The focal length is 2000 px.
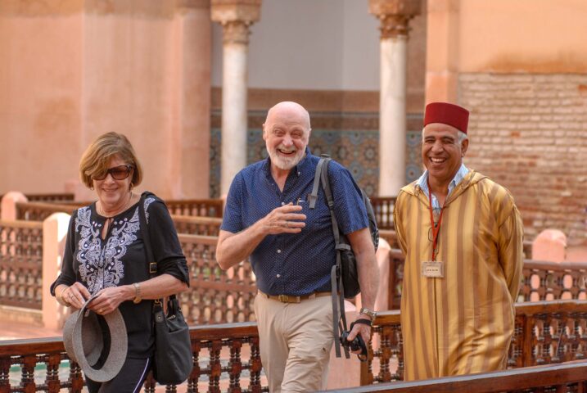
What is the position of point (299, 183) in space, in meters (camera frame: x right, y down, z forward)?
(0.02, -0.04, 7.05)

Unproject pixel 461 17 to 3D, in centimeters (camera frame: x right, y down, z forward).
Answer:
(195, -208, 2319)

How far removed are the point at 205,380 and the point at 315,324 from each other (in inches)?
270

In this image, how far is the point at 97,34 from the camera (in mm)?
26840

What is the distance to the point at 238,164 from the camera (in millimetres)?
27105

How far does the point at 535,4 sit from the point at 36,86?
8.03 metres

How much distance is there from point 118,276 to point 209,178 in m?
21.9

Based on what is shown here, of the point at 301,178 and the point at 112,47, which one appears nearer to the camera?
the point at 301,178

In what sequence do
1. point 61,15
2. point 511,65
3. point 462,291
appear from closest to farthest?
point 462,291, point 511,65, point 61,15

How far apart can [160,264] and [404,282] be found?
2.76 ft

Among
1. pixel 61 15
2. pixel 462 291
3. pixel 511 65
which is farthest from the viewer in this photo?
pixel 61 15

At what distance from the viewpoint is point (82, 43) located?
2667 centimetres

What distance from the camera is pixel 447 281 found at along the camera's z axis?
667 cm

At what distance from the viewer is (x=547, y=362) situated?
1059 cm

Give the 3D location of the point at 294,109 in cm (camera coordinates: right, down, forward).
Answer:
(0, -30, 690)

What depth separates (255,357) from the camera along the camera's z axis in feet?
28.9

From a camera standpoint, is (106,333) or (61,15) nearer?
(106,333)

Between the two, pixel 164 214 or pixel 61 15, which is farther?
pixel 61 15

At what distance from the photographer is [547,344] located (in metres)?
10.6

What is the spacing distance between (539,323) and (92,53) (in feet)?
55.4

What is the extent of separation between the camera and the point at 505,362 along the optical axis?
6.90m

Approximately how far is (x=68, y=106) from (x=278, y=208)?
20.5 metres

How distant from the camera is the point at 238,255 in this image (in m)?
7.01
